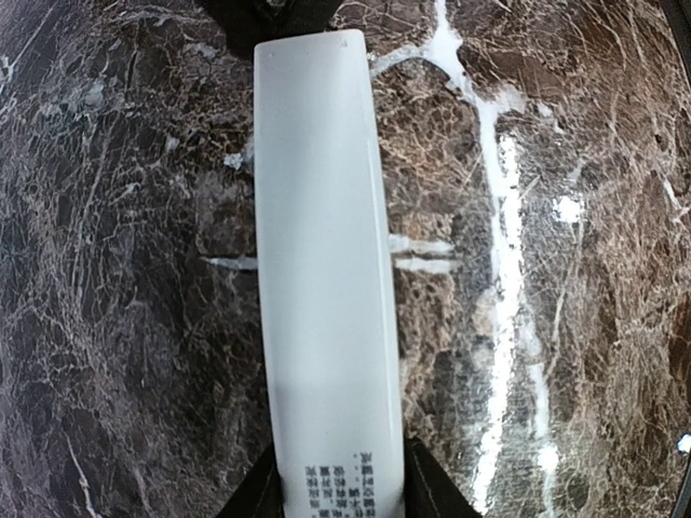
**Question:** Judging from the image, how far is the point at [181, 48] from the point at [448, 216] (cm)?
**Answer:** 11.1 centimetres.

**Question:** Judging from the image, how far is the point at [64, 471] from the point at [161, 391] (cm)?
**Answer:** 7.2 centimetres.

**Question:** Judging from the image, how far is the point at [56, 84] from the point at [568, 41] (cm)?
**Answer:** 21.1 centimetres.

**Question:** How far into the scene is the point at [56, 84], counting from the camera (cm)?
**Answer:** 12.1 centimetres.

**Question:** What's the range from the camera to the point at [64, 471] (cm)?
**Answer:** 10.6 centimetres.

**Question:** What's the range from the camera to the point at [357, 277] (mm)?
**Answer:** 75 millimetres.

